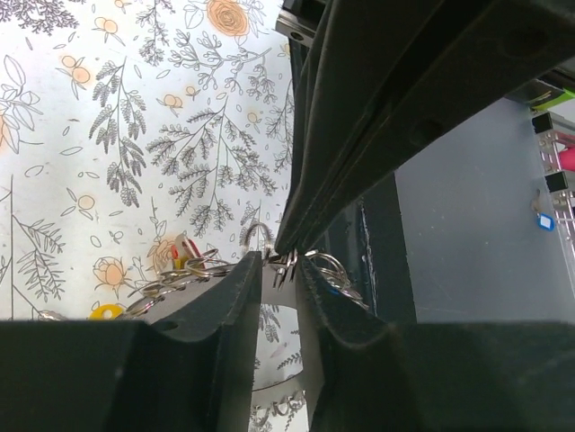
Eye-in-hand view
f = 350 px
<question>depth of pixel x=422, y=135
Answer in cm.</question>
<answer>Approximately 10.0 cm</answer>
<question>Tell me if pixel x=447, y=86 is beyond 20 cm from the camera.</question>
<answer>No</answer>
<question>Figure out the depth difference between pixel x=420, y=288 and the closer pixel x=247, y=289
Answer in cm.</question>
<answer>Approximately 26.4 cm</answer>
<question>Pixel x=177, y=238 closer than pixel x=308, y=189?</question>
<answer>No</answer>
